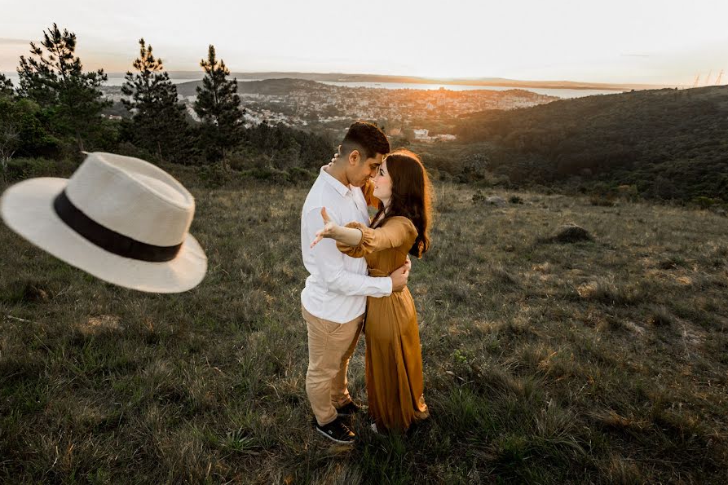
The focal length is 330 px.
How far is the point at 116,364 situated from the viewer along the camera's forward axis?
11.8 ft

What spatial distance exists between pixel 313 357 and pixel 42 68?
206 feet

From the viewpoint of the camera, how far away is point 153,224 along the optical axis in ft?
4.82

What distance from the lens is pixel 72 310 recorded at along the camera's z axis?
14.5ft

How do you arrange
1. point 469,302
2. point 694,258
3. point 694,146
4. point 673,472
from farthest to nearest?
point 694,146, point 694,258, point 469,302, point 673,472

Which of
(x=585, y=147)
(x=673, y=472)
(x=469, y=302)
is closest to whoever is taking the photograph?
(x=673, y=472)

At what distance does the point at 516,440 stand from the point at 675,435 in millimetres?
1449

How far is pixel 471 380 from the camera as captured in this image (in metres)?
3.66

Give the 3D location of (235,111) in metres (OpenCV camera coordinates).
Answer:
(-16.58, -16.90, 42.77)

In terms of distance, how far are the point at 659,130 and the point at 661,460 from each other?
9226 cm

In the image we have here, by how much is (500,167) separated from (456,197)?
5875cm

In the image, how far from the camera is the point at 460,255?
7992mm

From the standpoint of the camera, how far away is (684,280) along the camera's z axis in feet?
21.3

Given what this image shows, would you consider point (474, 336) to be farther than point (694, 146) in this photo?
No

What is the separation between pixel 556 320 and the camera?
515 centimetres

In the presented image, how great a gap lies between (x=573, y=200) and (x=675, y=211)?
13.4 feet

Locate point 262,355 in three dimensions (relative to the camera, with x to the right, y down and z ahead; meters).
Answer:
(-1.18, 1.33, 3.89)

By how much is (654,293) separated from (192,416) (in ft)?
23.9

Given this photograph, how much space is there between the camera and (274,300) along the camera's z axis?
5.46 metres

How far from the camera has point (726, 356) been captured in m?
4.20

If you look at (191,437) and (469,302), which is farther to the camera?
(469,302)

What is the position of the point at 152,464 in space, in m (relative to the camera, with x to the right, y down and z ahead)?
(-1.64, 1.71, 2.57)

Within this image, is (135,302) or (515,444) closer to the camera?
(515,444)
